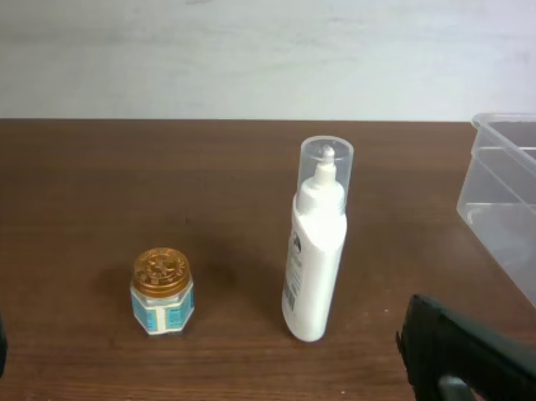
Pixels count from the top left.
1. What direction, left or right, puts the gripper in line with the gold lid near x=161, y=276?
left
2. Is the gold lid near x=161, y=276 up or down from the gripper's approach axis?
down
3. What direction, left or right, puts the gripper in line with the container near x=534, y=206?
right
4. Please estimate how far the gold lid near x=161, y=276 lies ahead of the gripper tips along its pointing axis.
~14.5 cm
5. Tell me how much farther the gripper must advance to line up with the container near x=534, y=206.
~19.9 cm
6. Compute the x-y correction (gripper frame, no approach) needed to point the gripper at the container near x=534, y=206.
right by 25.0 cm, then down by 8.7 cm
